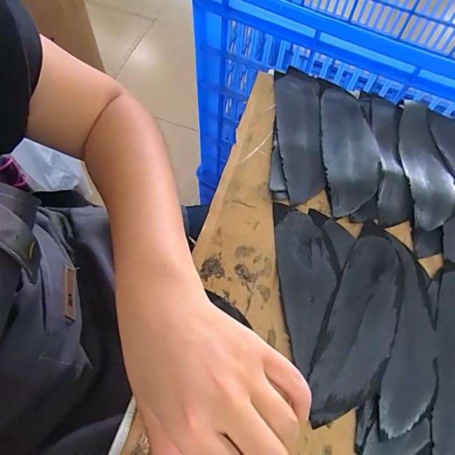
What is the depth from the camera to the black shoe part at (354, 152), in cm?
32.8
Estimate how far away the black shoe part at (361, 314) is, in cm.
26.3
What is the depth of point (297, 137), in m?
0.337
